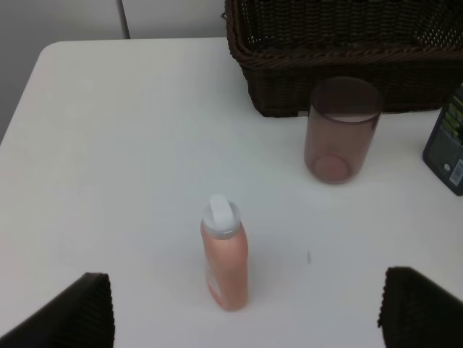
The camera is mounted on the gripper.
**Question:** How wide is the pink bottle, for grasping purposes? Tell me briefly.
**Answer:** Something like 1.4 in.

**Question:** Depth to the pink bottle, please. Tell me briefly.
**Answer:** Roughly 12.6 in from the viewpoint.

